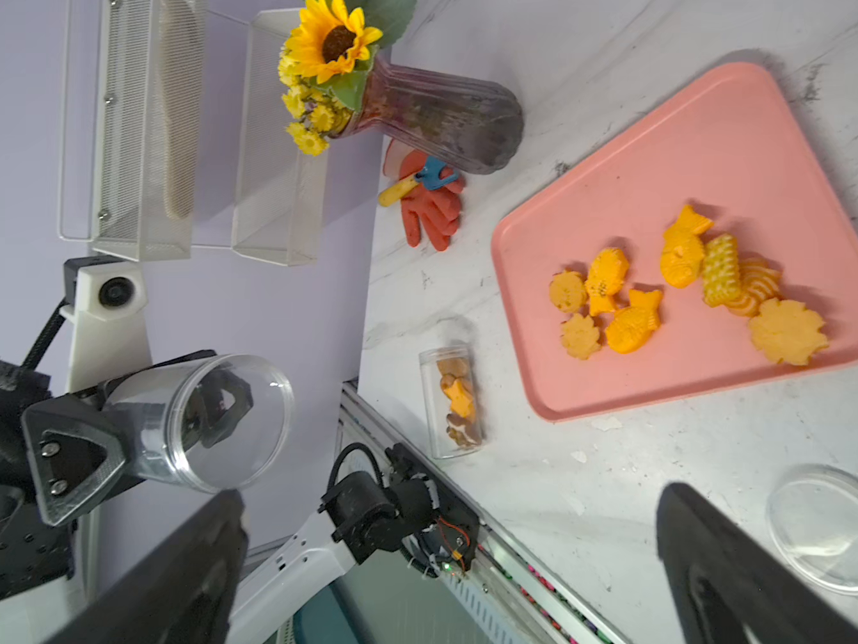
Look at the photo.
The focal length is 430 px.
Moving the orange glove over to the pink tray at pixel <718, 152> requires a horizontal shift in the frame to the right.
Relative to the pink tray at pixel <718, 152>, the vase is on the left in the image.
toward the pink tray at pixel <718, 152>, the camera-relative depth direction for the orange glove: closer
